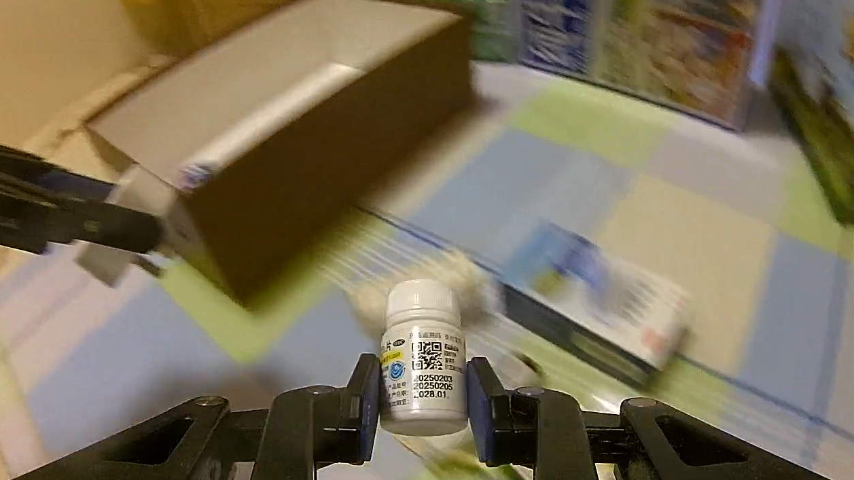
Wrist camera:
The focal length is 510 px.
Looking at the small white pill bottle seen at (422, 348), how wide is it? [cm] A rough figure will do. 2 centimetres
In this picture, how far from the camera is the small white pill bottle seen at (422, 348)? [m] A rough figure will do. 0.14 metres
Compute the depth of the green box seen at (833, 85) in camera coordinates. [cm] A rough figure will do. 36 centimetres
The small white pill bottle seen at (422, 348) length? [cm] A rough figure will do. 4 centimetres
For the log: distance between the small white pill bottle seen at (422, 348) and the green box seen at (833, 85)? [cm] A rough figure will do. 50 centimetres
